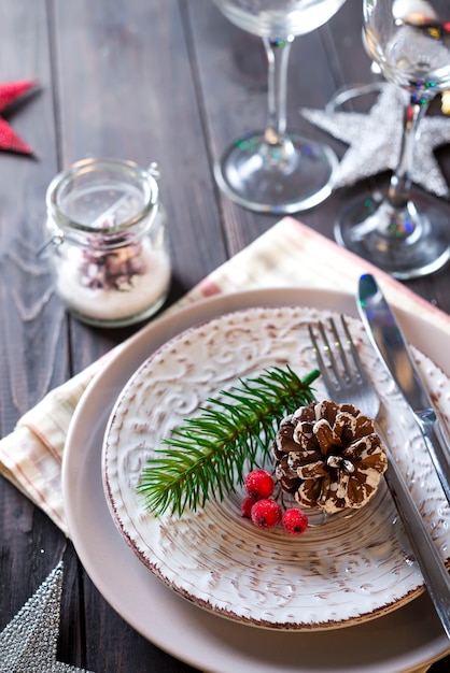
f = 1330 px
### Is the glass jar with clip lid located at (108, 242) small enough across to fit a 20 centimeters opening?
yes

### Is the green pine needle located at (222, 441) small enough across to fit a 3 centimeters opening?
no

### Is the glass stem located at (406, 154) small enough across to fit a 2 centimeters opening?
yes

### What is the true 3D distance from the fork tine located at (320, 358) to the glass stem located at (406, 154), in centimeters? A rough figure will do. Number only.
19

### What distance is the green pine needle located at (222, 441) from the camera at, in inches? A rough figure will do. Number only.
28

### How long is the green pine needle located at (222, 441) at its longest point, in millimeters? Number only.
117

